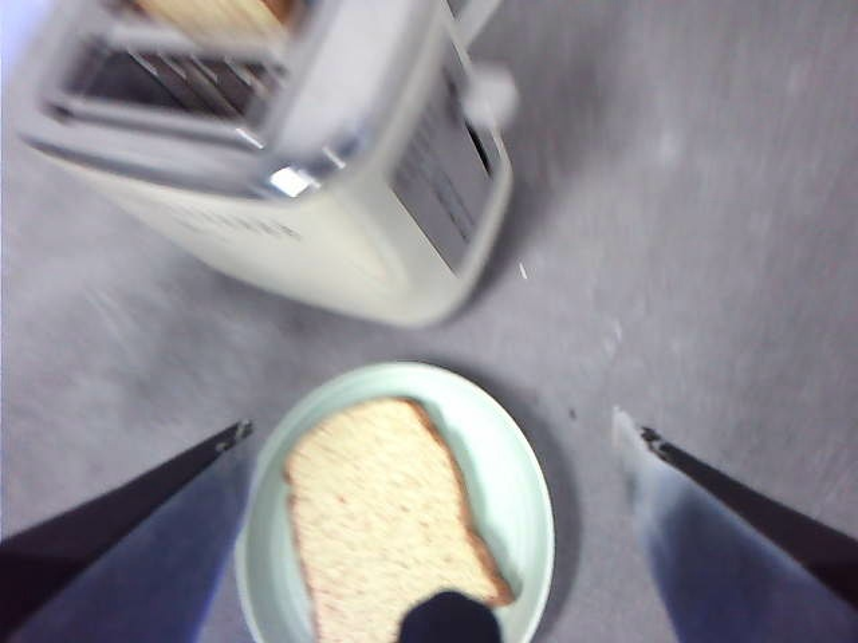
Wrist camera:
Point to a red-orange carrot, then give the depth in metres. I can't find the red-orange carrot in this picture.
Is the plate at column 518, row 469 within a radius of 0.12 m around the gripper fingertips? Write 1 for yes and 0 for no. 0
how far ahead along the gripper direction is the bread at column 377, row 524 That'd be 0.179 m.
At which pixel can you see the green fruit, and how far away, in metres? I don't see any green fruit in this image.
